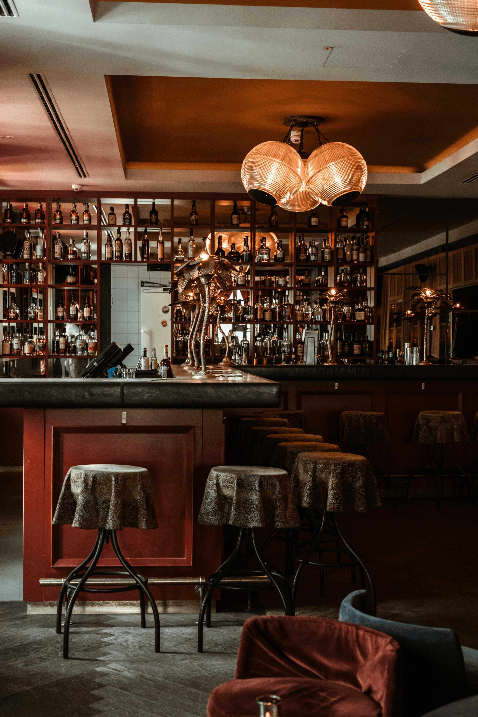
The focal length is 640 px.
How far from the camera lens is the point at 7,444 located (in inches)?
264

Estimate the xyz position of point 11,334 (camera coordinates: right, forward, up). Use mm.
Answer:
(-2720, 7602, 288)

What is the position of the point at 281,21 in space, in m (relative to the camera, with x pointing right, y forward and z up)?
(0.23, 3.44, 1.83)

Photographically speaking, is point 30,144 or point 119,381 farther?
point 30,144

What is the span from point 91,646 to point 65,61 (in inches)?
129

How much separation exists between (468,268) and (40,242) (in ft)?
17.1

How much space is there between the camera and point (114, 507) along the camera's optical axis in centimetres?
248

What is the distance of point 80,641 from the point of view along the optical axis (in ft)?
8.50

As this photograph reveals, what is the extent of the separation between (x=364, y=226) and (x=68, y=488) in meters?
5.57

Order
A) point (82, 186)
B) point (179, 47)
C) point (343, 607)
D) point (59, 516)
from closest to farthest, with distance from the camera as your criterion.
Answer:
point (343, 607)
point (59, 516)
point (179, 47)
point (82, 186)

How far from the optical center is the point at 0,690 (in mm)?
2174

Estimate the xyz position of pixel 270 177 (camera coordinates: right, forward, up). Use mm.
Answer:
(223, 4500, 1281)

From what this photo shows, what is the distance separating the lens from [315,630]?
137 centimetres

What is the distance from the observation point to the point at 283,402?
5480mm

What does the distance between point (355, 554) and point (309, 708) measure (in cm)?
185

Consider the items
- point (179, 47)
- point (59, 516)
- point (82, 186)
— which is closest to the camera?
point (59, 516)

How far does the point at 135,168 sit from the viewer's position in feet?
22.4

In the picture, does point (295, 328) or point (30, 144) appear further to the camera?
point (295, 328)

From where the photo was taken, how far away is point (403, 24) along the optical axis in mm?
3463

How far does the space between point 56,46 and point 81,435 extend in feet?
7.54

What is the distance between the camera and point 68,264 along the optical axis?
24.5ft

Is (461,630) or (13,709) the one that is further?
(461,630)

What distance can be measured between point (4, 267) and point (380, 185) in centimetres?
432
